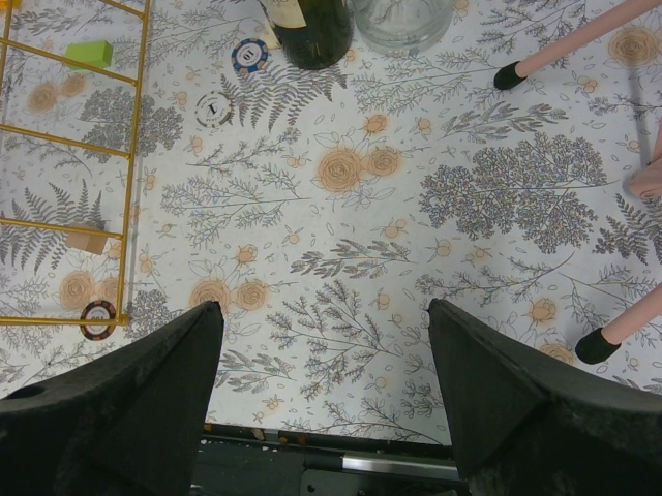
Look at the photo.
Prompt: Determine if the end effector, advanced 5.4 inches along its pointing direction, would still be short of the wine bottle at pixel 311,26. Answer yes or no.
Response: yes

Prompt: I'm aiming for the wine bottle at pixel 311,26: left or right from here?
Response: left

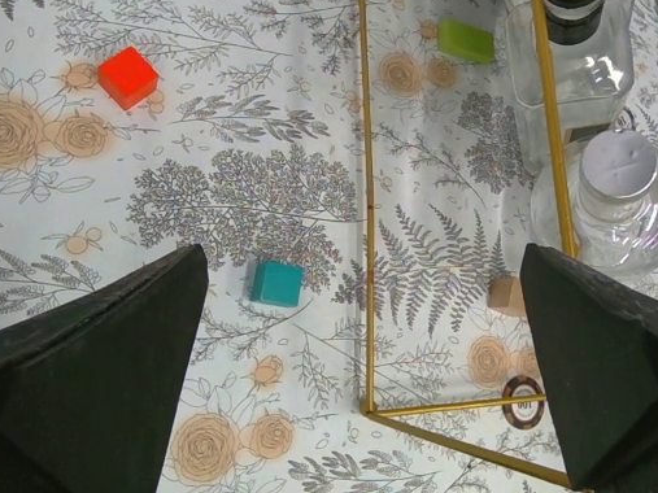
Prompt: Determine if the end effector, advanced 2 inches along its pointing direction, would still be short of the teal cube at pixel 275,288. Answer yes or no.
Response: yes

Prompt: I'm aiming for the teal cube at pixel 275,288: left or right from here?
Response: left

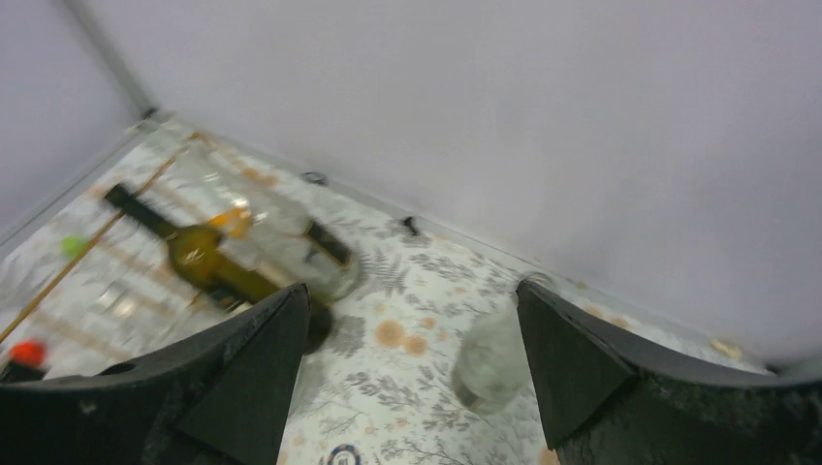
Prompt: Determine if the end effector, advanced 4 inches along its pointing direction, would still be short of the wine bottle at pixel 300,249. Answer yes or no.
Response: yes

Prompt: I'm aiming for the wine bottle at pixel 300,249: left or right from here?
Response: left

